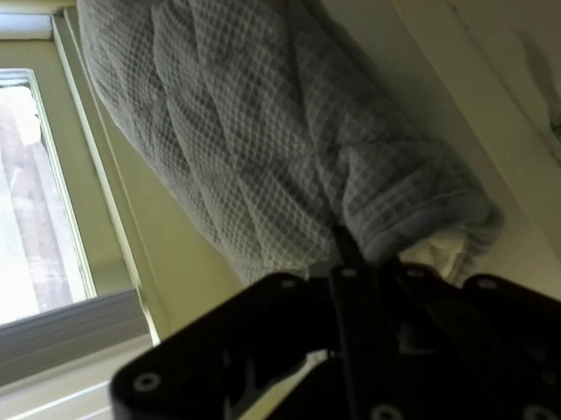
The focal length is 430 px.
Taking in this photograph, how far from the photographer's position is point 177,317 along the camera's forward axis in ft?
1.399

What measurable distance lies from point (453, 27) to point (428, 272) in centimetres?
16.3

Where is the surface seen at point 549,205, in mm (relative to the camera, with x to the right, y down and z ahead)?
(126, -2, 202)

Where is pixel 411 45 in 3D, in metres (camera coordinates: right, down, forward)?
(0.069, -0.086, 0.225)

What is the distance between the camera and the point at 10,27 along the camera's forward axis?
0.531 metres

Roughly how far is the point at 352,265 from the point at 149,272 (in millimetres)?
344

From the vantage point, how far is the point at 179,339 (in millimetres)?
97

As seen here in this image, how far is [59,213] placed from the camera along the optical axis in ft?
1.638

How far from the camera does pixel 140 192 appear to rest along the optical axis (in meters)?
0.468

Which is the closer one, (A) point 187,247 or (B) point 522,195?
(B) point 522,195

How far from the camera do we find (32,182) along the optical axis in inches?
20.00

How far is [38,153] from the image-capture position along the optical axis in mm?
525

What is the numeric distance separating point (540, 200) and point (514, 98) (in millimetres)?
60

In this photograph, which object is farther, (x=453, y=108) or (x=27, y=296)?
(x=27, y=296)

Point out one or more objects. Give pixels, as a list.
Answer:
- grey oven mitt [251, 134]

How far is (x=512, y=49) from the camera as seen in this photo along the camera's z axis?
24.9cm

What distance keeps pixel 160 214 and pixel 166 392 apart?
0.402 m

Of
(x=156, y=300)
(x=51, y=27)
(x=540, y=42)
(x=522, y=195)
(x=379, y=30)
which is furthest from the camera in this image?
(x=51, y=27)
